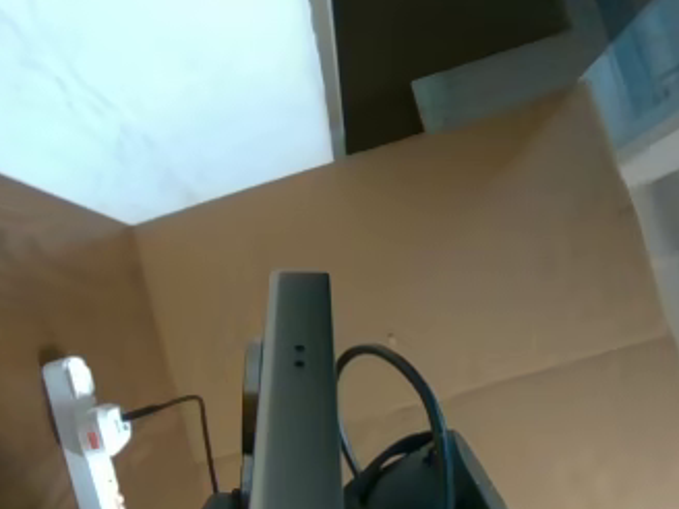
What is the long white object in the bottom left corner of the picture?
A power strip
Say which is nearer to the lens: the spot at (297, 460) or the point at (392, 7).
the spot at (297, 460)
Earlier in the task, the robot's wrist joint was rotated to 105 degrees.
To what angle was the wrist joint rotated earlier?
The wrist joint was rotated to 105 degrees.
Find the depth of the point at (183, 162). Round it.
roughly 85cm
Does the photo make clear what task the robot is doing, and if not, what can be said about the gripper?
The task isn't clear, as the gripper does not appear to be holding anything.
Depth to the point at (669, 396), please. Round it.
roughly 104cm
How far back from the lens is the spot at (90, 468)? Round it.
roughly 65cm
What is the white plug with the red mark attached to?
It is plugged into the white power strip.
